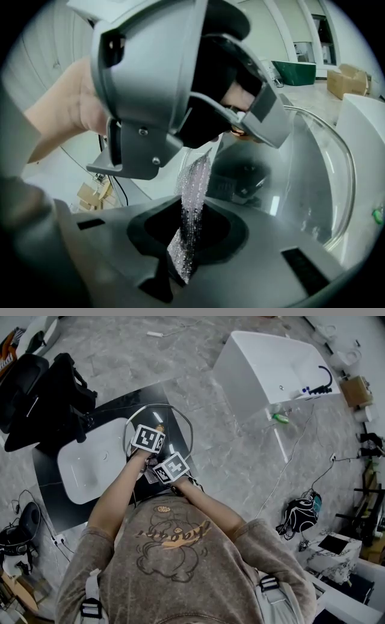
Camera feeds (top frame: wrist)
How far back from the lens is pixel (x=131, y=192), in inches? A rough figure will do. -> 11 in
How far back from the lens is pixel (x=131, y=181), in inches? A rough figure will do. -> 13 in
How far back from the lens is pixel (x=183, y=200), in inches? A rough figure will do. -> 4 in
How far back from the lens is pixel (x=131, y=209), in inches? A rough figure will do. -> 2 in
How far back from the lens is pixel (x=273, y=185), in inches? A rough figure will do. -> 4 in
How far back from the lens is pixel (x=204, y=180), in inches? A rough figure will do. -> 3 in
